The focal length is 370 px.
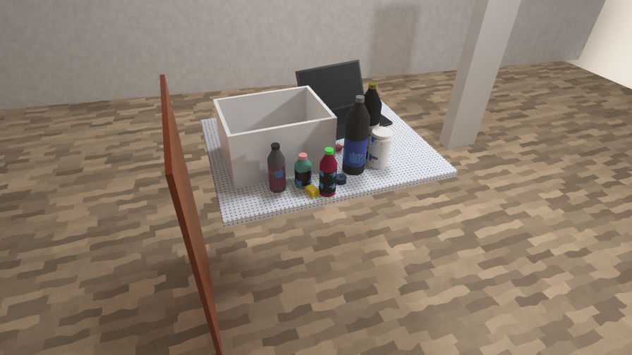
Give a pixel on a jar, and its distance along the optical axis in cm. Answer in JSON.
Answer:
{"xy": [379, 147], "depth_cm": 141.8}

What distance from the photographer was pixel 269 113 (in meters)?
1.575

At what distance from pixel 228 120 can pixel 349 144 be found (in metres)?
0.515

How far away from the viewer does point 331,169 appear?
1.271 meters

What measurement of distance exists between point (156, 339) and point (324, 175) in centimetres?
128.6

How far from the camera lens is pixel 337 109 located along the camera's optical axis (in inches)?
73.25

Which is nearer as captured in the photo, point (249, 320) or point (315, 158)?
point (315, 158)

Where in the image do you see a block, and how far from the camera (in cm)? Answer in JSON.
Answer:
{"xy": [312, 191], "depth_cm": 132.8}

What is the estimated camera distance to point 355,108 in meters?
1.306

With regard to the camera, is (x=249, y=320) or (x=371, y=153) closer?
(x=371, y=153)

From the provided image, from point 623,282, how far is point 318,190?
2.066 meters

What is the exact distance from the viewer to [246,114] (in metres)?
1.539

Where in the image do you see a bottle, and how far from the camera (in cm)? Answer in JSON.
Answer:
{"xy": [302, 171], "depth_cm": 132.7}

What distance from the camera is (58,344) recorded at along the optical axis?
1.828 meters

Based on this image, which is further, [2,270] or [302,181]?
[2,270]

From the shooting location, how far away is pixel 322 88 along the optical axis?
1806mm

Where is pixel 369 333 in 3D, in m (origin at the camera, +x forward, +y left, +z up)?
(1.903, -0.275, -0.797)

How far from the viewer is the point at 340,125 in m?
1.738

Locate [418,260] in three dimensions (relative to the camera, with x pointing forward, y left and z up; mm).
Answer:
(2289, -630, -509)

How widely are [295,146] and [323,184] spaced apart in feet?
0.591
